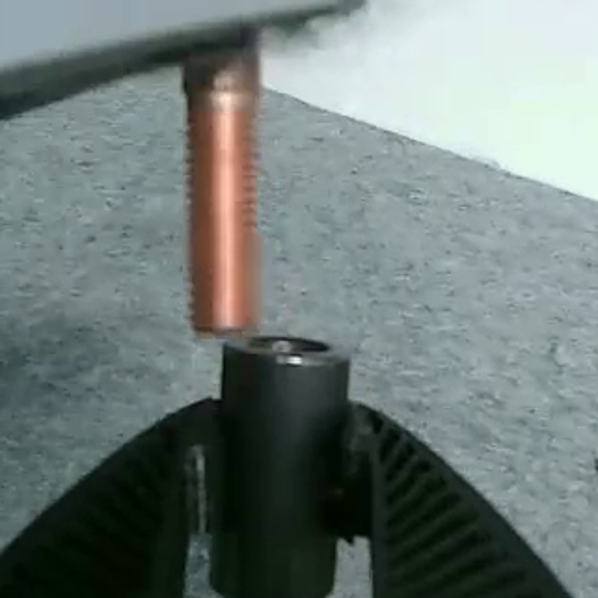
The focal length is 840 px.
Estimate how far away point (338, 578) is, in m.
0.24
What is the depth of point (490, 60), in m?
0.47
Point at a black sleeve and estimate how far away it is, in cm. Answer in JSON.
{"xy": [278, 462], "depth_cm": 11.9}
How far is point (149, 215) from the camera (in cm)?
40.4
